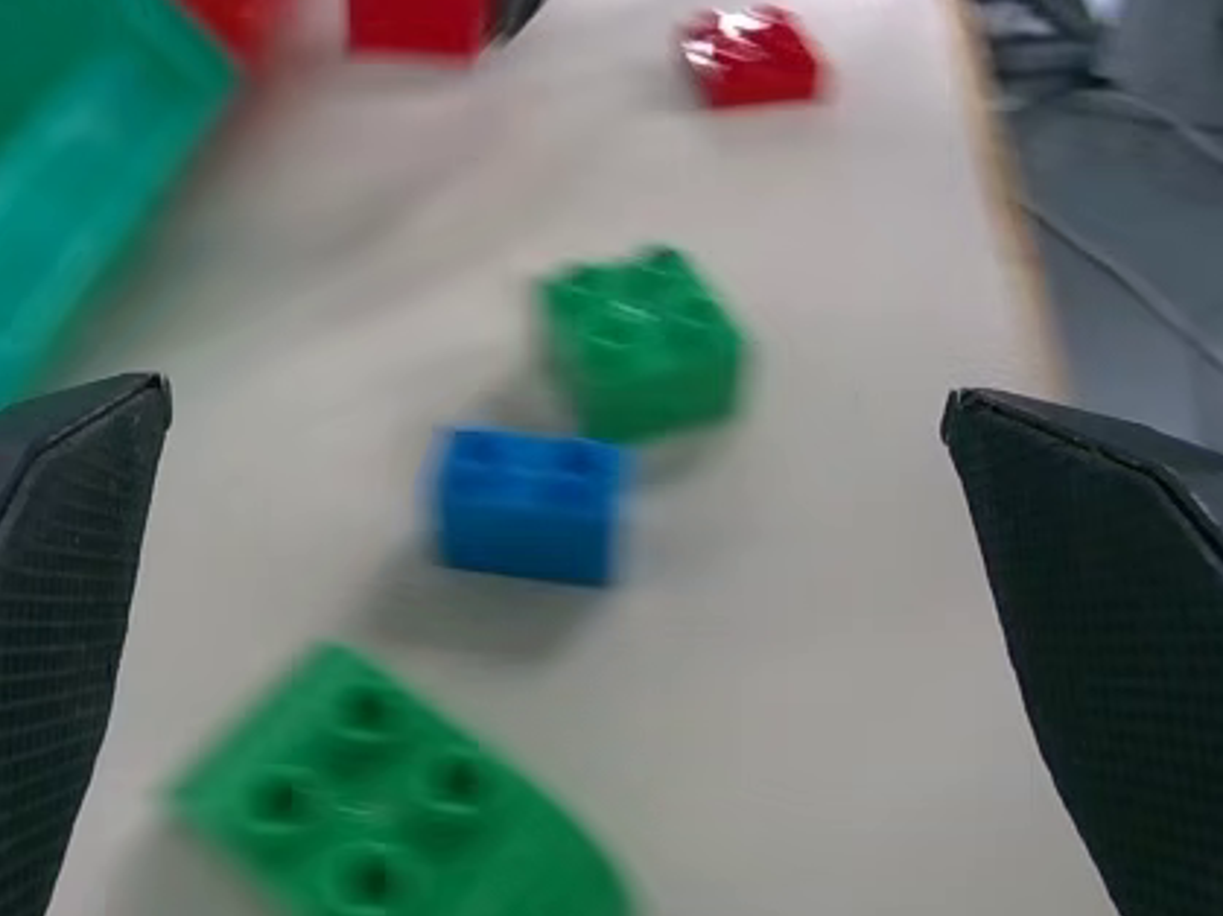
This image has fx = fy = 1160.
Prompt: Find the distance between the red block at pixel (748, 59) and the camera. (in centimetres)
Response: 30.6

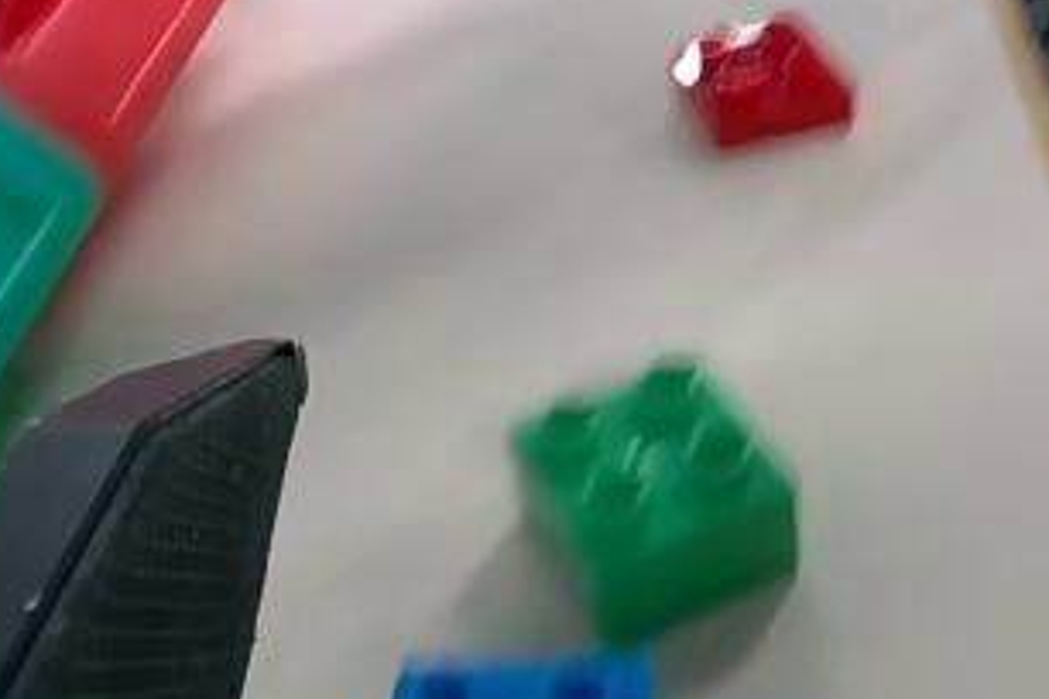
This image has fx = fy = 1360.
Prompt: Find the distance between the green block at pixel (653, 484) and the camera. (in centimetres)
Response: 19.4

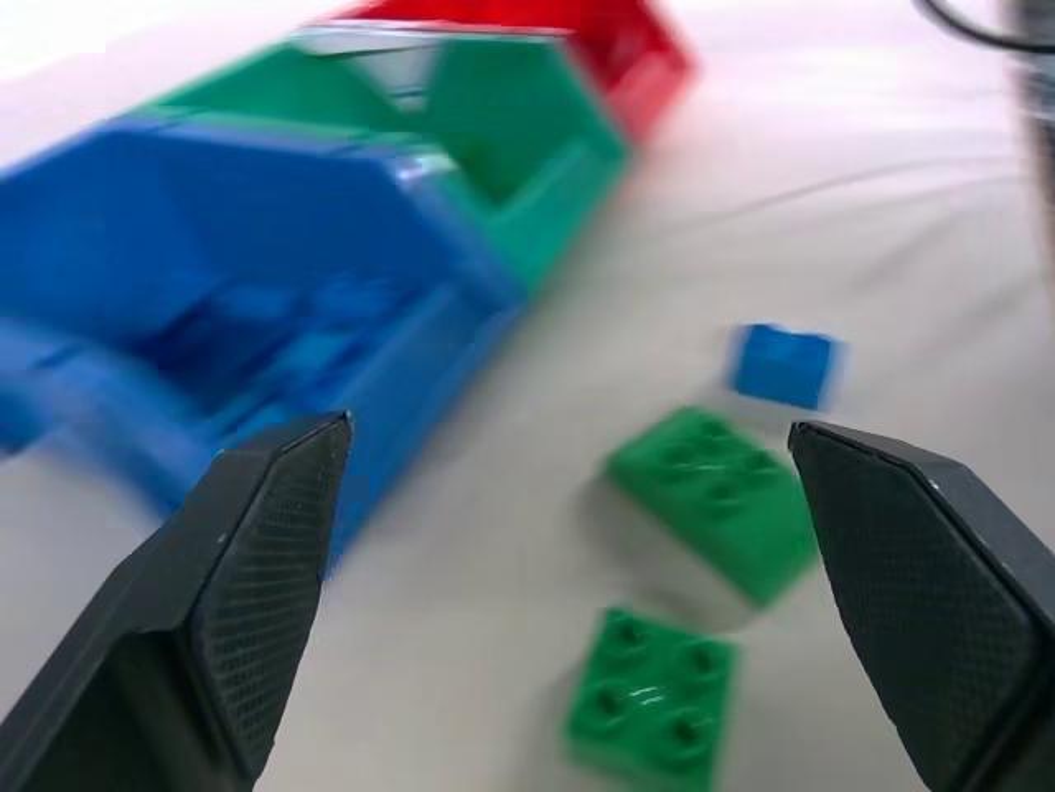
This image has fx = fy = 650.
Prompt: Find the distance between the longer green block at pixel (529, 202) and the camera. (in centimetres)
Response: 23.8

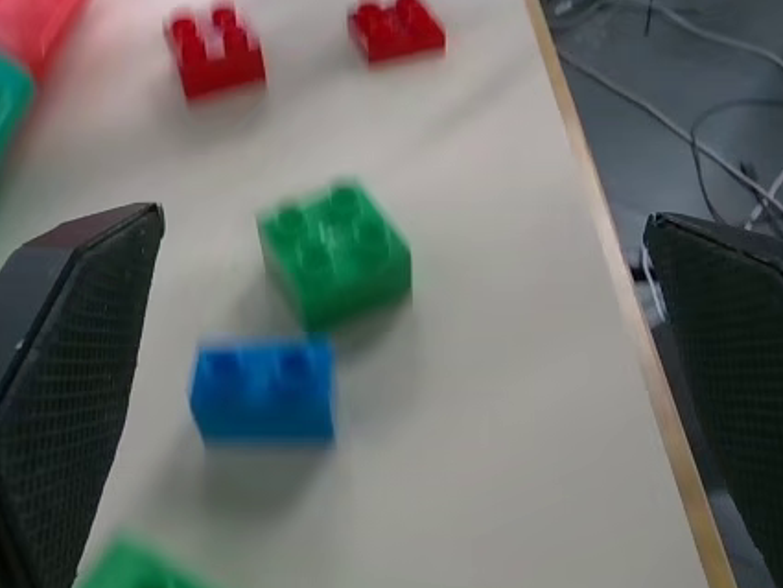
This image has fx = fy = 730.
Prompt: Find the distance between the green block at pixel (336, 253) and the camera. (in centimetres)
Response: 19.6

